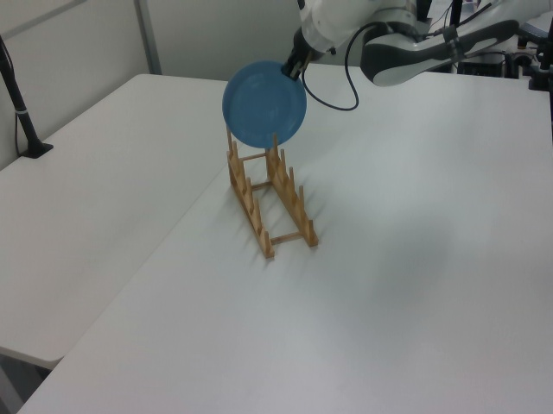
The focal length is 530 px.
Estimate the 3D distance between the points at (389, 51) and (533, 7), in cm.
22.8
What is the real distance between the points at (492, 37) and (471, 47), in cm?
3.5
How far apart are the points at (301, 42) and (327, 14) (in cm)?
12.3
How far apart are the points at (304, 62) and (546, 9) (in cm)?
44.1
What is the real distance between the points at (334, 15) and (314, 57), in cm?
14.7
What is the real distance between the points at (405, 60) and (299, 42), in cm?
23.5
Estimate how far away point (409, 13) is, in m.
0.924
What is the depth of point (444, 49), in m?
0.874
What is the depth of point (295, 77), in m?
1.091
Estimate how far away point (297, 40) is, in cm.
104.0
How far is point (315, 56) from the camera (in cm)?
104.6
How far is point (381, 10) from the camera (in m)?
0.920
